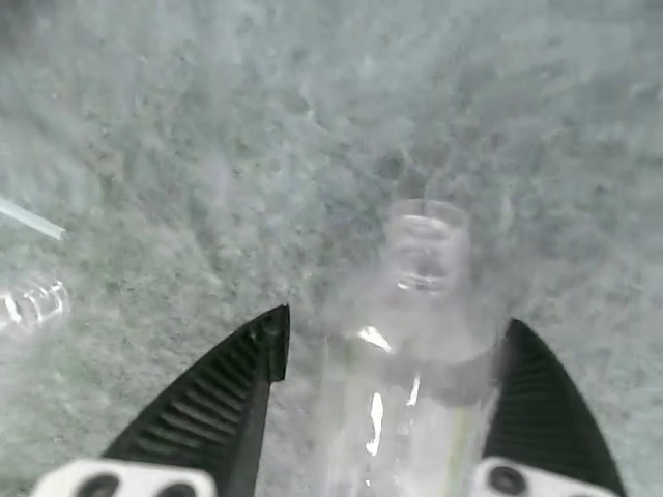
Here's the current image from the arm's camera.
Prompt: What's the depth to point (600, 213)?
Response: 0.123 m.

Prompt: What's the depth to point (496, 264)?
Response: 0.131 m.

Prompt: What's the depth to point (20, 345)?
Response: 0.151 m.

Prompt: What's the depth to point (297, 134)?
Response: 0.117 m.

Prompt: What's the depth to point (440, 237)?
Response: 0.128 m.

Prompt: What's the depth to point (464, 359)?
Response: 0.132 m.

